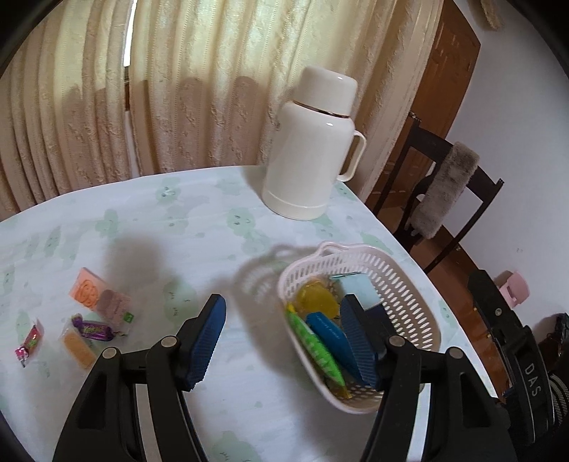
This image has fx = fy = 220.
* **range to the blue packet near (328, 336):** 184 millimeters
* **foreground pick, the white perforated basket near (401, 284) vs the green packet near (314, 350):** the green packet
* **the spot at (202, 108) camera range:** 666 millimeters
* **more remote of the brownish pack near (113, 305) and the white thermos jug near (312, 149):** the white thermos jug
